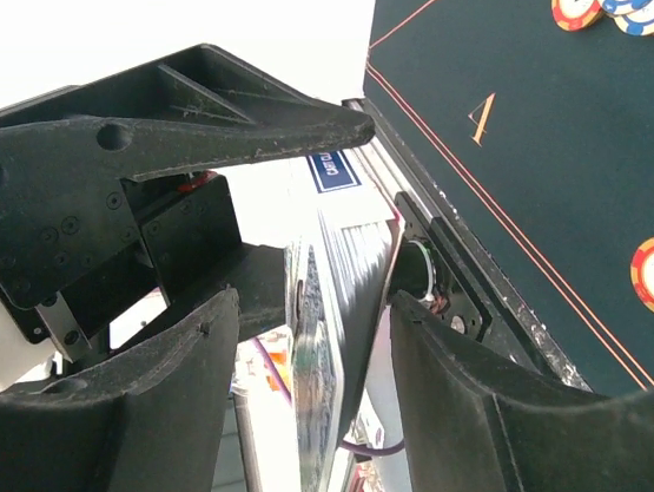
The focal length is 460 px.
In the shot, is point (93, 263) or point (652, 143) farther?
point (652, 143)

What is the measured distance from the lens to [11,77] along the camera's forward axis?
0.538 meters

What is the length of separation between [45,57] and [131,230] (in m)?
0.492

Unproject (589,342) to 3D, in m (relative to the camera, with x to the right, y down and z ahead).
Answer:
(0.168, 0.062, 0.297)

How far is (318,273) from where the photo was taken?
4.63 inches

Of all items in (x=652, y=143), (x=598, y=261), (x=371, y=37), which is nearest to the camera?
(x=652, y=143)

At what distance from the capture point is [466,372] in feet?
0.273

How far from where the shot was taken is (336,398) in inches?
4.09

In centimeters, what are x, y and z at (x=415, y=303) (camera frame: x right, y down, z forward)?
(2.5, 1.6, 13.0)

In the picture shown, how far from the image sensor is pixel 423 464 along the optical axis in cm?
10.4

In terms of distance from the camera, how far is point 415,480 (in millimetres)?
112

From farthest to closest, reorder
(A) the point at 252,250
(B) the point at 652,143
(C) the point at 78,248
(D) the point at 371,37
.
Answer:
1. (D) the point at 371,37
2. (B) the point at 652,143
3. (A) the point at 252,250
4. (C) the point at 78,248

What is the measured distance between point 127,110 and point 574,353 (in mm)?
304

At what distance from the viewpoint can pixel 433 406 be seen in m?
0.095

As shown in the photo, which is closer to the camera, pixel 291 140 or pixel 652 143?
pixel 291 140

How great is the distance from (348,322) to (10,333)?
5.09 inches

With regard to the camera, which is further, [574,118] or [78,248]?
[574,118]

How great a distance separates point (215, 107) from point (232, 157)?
0.025 m

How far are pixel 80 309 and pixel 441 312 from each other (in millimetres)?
374

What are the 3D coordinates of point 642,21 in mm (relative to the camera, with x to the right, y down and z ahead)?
(151, -107, 220)

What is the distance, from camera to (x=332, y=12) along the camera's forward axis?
1.884 feet

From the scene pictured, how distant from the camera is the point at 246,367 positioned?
817 millimetres

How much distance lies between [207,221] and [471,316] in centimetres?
29.8
